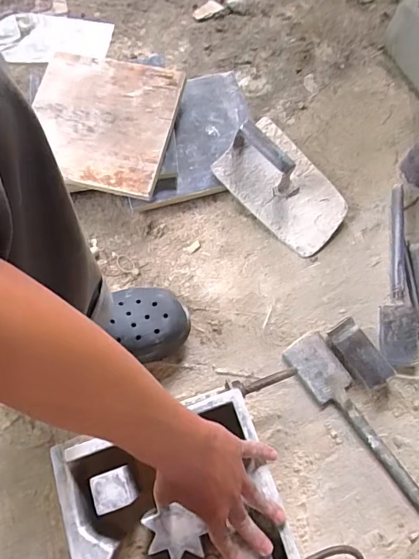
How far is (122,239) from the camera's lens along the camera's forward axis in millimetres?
709

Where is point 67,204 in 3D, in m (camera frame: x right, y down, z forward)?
(-0.103, -0.054, 0.304)

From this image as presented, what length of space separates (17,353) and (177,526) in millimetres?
342

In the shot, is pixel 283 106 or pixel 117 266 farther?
pixel 283 106

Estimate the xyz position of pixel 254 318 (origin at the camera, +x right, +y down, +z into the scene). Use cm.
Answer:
(7.1, 6.1, 66.7)

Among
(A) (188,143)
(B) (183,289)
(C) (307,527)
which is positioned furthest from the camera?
(A) (188,143)

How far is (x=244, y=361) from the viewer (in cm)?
64.2

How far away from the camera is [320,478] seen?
1.933ft

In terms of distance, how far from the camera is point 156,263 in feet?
2.29

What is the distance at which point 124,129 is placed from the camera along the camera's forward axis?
0.72 m

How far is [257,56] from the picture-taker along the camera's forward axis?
87.3 centimetres

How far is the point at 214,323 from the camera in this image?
26.09 inches

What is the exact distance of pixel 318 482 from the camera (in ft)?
1.93

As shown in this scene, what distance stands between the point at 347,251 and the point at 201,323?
28.1 cm

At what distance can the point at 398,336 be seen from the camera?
0.66m

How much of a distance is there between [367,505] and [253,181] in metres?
0.52

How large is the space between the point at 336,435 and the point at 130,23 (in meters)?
0.90

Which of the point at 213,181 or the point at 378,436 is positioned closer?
the point at 378,436

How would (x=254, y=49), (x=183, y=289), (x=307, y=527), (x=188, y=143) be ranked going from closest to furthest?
(x=307, y=527)
(x=183, y=289)
(x=188, y=143)
(x=254, y=49)

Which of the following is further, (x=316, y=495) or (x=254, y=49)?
(x=254, y=49)

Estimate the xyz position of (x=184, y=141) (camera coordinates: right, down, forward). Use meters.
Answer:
(-0.045, -0.247, 0.755)

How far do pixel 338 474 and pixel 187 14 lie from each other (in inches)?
37.33

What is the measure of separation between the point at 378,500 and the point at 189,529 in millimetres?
292
